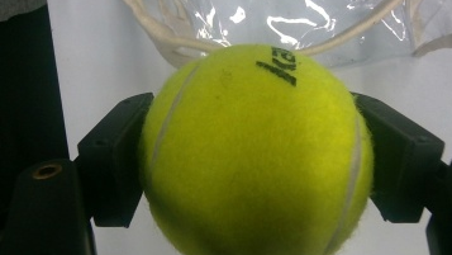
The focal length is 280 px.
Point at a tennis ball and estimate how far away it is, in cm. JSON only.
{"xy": [256, 156], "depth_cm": 6.4}
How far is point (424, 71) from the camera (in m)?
0.293
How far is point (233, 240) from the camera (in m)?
0.064
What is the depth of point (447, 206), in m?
0.066
